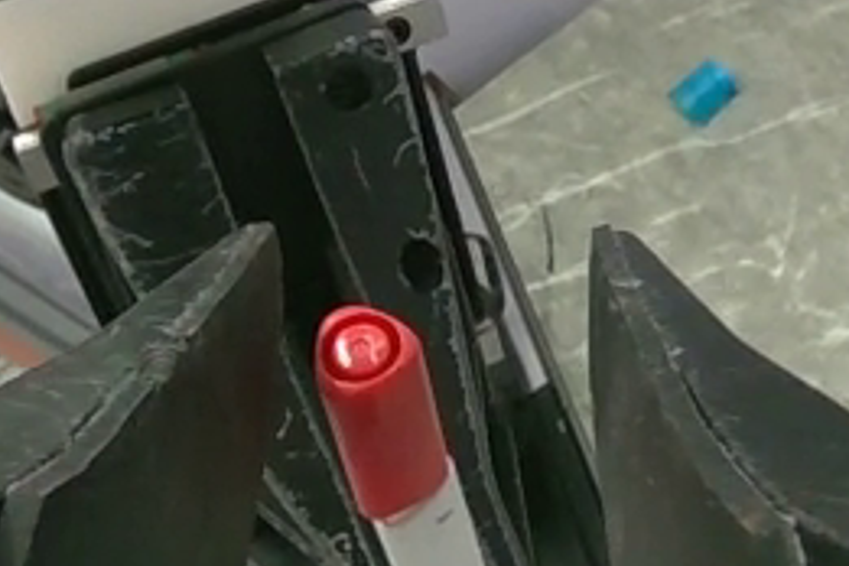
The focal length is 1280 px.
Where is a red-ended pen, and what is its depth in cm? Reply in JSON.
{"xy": [372, 385], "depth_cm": 14.3}
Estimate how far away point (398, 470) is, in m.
0.155
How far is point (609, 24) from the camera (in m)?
0.788
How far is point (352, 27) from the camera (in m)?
0.219
